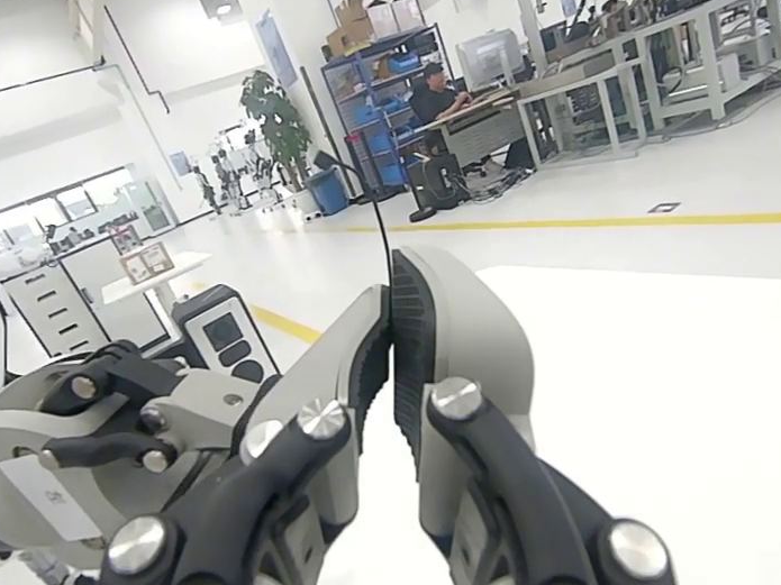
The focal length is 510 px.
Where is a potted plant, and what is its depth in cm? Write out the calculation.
Location: (264, 99)
Endpoints: (250, 74), (306, 172)
Span in pixels = sqrt((306 - 250)^2 + (172 - 74)^2) = 113 px
Physical span: about 121.3 cm
Distance = focal length * physical span / span in pixels = 510 * 121.3 / 113 = 547.5 cm
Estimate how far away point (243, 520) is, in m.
0.070
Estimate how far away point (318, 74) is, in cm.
460.4
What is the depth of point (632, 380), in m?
0.436
